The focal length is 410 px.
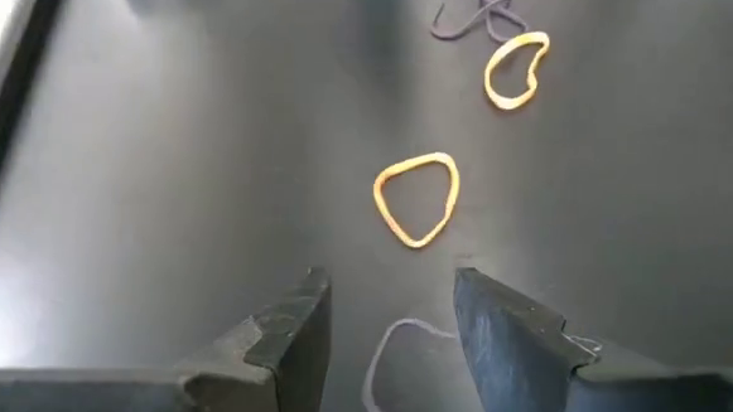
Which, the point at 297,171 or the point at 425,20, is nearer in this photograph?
the point at 297,171

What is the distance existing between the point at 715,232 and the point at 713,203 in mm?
19

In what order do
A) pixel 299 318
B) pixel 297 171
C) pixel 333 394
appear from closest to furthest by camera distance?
pixel 299 318, pixel 333 394, pixel 297 171

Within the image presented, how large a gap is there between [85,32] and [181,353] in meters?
0.321

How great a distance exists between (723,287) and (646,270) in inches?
1.51

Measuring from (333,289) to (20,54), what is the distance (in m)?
0.360

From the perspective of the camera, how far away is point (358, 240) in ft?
0.848

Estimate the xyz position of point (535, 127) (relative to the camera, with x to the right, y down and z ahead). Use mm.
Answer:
(114, -53, 280)

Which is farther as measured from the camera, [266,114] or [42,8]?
[42,8]

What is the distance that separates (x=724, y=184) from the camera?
25.0cm

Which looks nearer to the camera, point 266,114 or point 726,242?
point 726,242

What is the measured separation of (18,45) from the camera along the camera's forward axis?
0.355 metres

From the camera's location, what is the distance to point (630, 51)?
0.300 meters

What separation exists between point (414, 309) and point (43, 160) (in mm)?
308

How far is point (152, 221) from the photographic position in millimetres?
280

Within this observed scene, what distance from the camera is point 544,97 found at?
290mm

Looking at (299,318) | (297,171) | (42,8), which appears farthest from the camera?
(42,8)

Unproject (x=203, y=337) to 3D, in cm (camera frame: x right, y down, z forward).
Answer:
(-9.9, 7.9, 24.3)

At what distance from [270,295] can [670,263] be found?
234 millimetres

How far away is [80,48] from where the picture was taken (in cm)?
36.4

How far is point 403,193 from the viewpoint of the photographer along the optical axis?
26.9cm

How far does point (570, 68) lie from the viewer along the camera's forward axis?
0.978 feet

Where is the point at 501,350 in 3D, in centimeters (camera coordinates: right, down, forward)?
(2.6, 2.8, 7.8)
